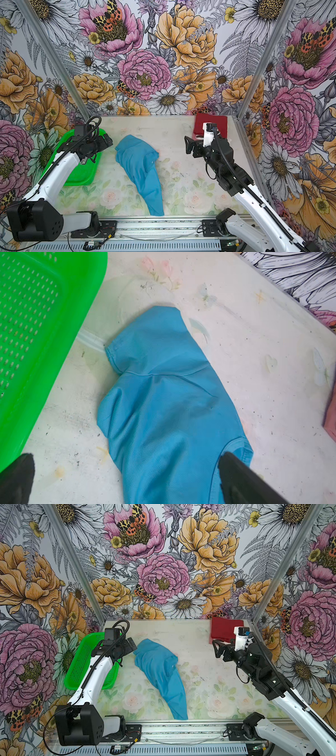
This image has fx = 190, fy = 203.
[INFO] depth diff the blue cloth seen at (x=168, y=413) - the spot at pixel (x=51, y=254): 3.9 inches
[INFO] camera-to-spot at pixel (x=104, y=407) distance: 9.9 inches
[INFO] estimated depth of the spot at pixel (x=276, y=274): 19.4 inches
